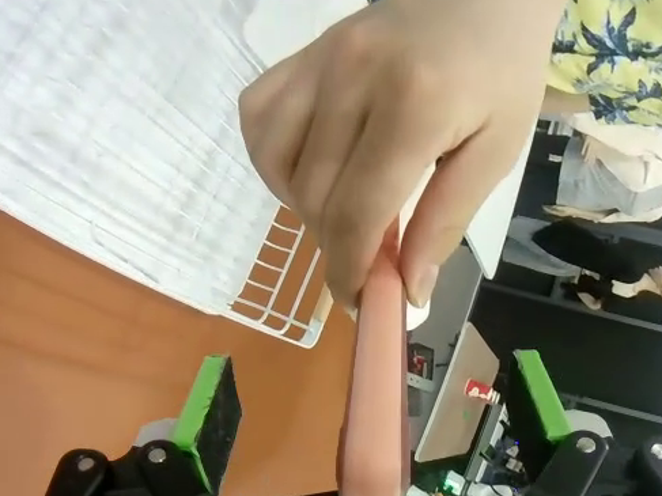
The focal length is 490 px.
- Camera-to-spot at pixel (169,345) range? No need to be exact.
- about 51 centimetres
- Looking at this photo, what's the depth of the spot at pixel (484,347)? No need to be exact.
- about 227 centimetres
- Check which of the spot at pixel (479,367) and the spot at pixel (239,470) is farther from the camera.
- the spot at pixel (479,367)
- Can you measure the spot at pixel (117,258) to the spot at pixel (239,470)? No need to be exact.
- about 40 centimetres
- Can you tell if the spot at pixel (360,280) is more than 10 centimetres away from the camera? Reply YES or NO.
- YES
